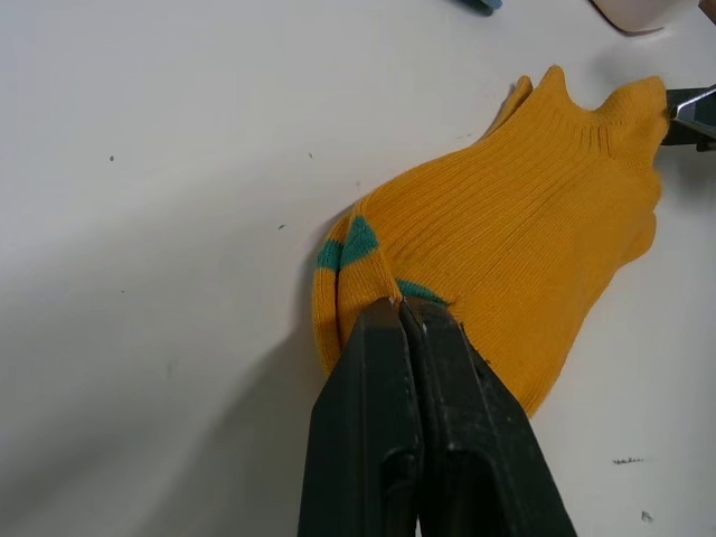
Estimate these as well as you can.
Has the surface at <220, 188> got more than 2.2 inches of space between it and the camera? Format: JSON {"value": true}
Has the surface at <50, 214> got more than 2.2 inches of space between it and the camera? Format: JSON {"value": true}
Has the surface at <304, 359> got more than 2.3 inches of space between it and the camera? Format: JSON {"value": true}
Has the surface at <111, 464> got more than 2 inches of space between it and the camera? Format: JSON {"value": true}
Has the surface at <490, 275> got more than 10 inches of space between it and the camera? Format: JSON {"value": false}
Has the surface at <64, 250> got more than 5 inches of space between it and the camera? Format: JSON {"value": false}
Distance of the surface at <418, 218> from camera < 4 inches? Format: JSON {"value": false}
